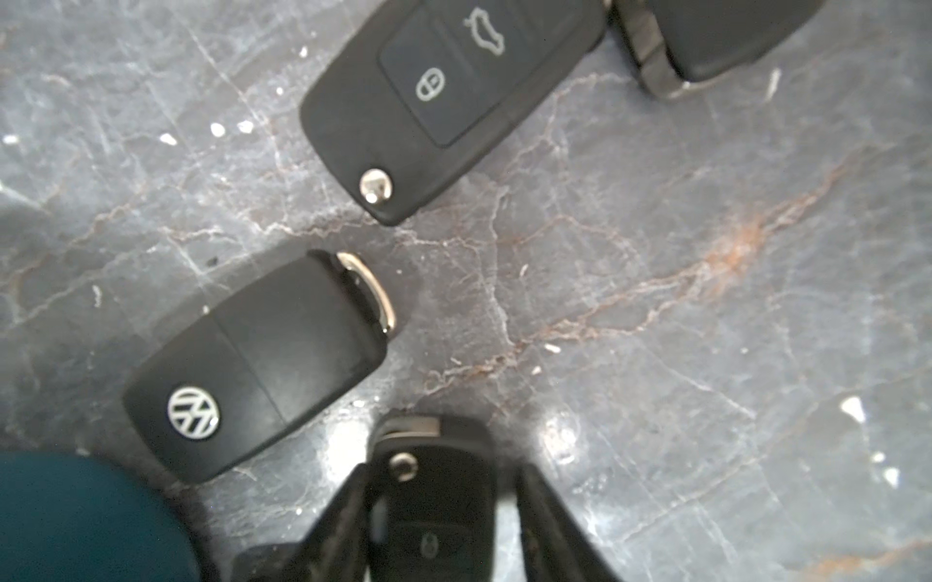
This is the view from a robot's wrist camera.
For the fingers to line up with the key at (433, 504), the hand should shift 0.4 centimeters left.
